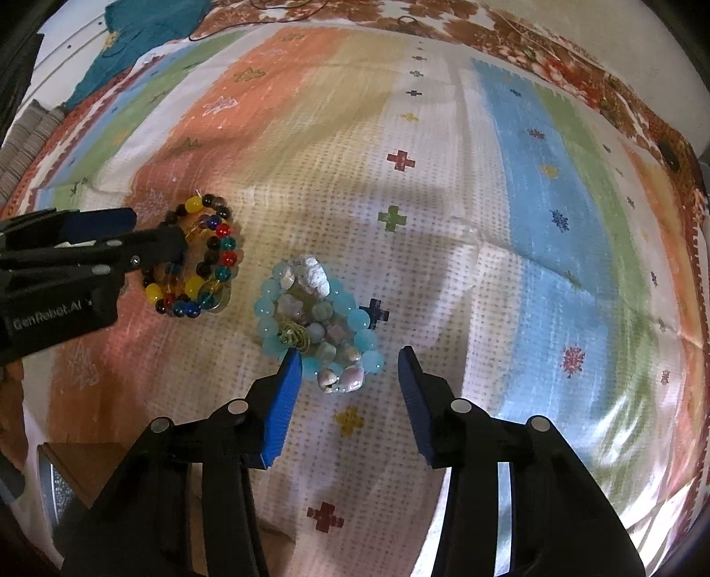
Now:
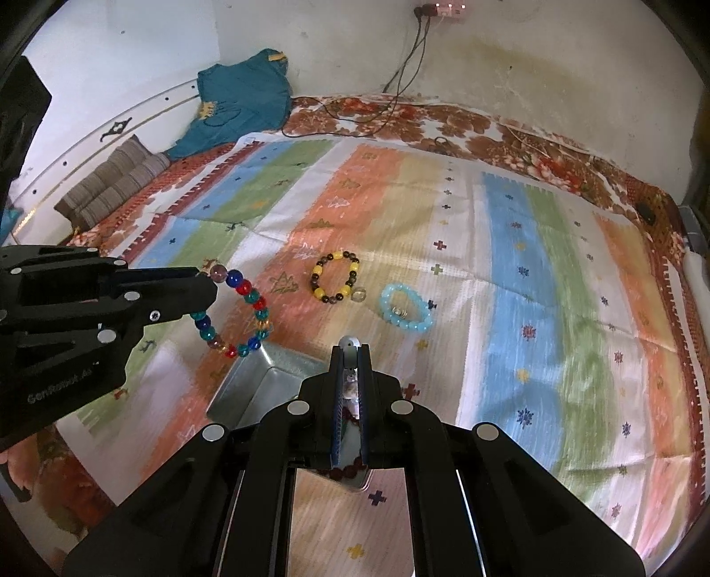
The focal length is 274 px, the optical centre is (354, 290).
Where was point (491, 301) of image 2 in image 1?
[515, 297]
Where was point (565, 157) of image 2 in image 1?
[578, 64]
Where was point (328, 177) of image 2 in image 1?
[220, 72]
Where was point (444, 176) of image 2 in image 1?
[412, 55]
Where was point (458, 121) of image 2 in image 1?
[432, 4]
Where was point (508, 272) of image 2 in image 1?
[536, 221]
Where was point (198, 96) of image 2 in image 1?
[105, 31]
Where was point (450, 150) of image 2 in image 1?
[420, 30]
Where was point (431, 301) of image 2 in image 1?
[376, 301]
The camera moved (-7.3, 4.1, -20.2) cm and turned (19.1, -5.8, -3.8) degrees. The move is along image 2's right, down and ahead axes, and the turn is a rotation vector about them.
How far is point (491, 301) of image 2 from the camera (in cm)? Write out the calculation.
Same point in image 1: (515, 297)
Lens distortion: too large to triangulate
Depth: about 32.5 cm
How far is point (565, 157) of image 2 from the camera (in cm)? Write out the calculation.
Same point in image 1: (578, 64)
Lens distortion: too large to triangulate
Depth: about 58.9 cm
